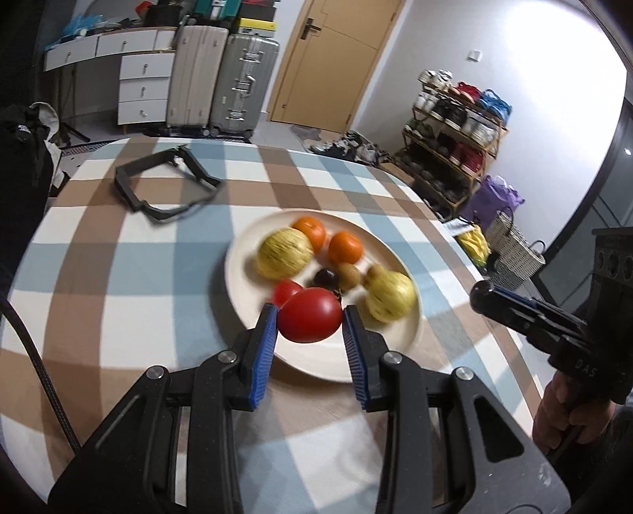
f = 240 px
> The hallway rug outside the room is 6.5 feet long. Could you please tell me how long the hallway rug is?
6.5 feet
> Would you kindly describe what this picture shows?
A gripper with blue-tipped jaws reaches toward a plate of assorted round fruit or vegetables on a checked table, with luggage, a wooden door and footwear in the room behind.
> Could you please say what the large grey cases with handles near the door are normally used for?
They are normally used for carrying clothes and belongings when travelling.
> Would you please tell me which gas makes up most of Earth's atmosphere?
Nitrogen
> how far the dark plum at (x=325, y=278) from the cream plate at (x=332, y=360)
8.8 cm
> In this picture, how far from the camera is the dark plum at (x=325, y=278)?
26.1 cm
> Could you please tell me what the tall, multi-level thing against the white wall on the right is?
It is a shoe rack filled with pairs of shoes.
